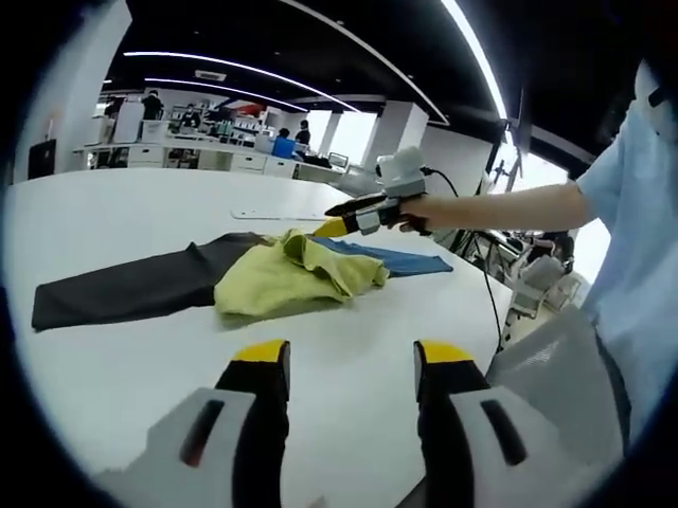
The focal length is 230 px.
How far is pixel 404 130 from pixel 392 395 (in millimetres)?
4481

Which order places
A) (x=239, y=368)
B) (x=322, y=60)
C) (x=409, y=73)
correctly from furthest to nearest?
1. (x=322, y=60)
2. (x=409, y=73)
3. (x=239, y=368)

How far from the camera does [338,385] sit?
19.7 centimetres

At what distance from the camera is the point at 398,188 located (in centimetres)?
31.5

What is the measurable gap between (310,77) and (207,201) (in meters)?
5.033

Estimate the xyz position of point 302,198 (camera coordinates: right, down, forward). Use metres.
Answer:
(-0.178, -0.193, 0.826)

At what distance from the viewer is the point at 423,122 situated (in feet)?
13.154

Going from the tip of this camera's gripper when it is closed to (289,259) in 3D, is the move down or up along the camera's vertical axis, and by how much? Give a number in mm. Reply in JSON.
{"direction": "up", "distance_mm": 32}

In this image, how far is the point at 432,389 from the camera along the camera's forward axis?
6.6cm

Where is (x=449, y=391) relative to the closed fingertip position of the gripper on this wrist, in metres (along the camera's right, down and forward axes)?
(0.038, 0.000, -0.063)

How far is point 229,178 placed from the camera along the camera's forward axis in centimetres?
80.6

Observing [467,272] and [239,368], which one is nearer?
[239,368]

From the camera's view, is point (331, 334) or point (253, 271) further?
point (253, 271)

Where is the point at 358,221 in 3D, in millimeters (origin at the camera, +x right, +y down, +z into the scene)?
(15, -42, 345)

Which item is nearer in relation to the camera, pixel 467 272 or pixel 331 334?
pixel 331 334

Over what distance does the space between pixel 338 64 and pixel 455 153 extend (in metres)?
3.123

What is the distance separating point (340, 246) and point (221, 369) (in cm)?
38.3

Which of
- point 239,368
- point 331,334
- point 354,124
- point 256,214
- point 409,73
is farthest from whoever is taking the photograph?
point 354,124

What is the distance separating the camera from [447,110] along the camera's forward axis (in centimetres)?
355.9

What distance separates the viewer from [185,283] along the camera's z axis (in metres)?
0.239

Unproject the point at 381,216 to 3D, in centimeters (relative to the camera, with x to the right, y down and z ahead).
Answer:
(5.0, -5.0, 34.1)

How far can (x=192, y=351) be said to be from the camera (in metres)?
0.166

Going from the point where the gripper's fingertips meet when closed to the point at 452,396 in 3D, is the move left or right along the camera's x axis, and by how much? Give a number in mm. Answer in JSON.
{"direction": "right", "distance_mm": 38}

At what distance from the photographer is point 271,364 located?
8.5 cm

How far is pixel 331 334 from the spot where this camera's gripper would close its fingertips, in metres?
0.150

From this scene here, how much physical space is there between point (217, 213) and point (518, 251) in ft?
3.617

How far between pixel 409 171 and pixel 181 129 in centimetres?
650.8
